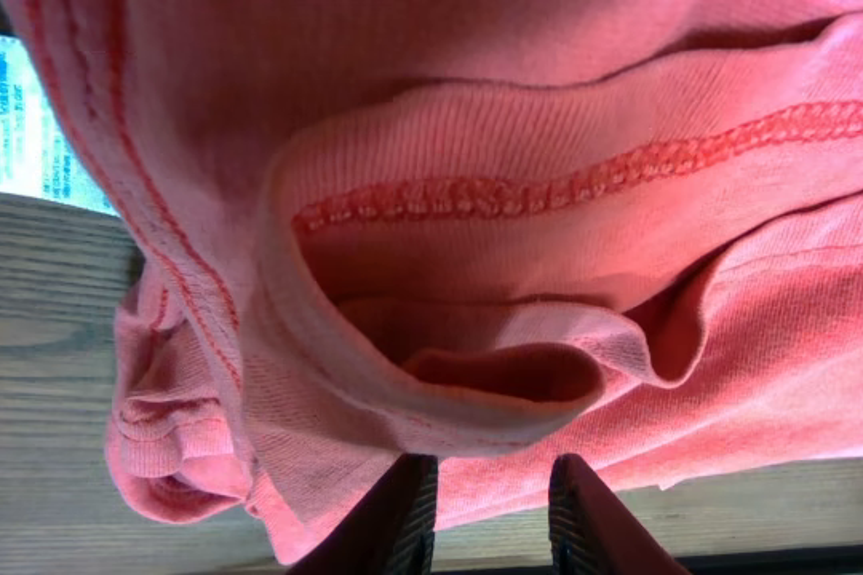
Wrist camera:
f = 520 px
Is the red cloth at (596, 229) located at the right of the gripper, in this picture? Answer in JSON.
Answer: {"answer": true}
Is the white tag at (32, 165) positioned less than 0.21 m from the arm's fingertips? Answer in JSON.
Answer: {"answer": true}
